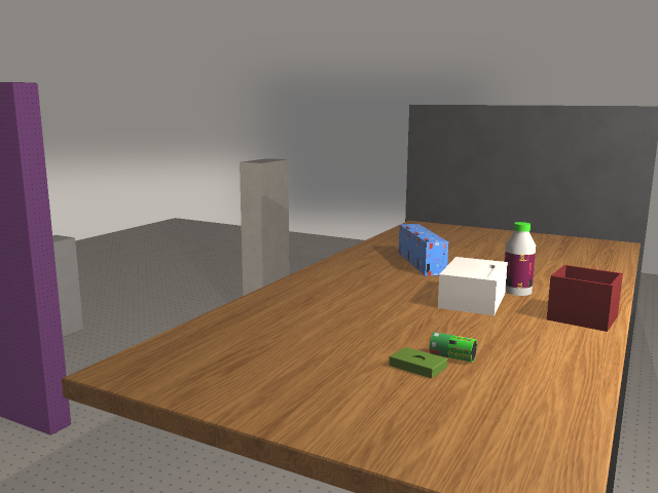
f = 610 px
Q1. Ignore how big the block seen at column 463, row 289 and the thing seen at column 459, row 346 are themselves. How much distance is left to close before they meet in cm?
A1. 19.0 cm

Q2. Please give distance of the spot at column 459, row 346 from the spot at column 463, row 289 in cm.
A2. 22.8 cm

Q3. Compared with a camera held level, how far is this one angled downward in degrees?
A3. 13 degrees

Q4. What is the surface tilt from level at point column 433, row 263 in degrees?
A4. 90 degrees

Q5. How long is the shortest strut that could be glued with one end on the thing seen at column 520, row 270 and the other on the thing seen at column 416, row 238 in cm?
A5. 13.4 cm

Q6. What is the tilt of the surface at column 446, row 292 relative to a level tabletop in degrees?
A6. 90 degrees

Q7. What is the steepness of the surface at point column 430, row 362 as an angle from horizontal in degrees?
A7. 1 degree

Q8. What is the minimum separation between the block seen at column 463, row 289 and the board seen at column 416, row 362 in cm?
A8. 23.0 cm

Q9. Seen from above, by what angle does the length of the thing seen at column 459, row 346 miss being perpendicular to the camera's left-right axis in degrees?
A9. 63 degrees

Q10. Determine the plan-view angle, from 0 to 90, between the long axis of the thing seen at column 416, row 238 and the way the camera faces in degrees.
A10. 10 degrees

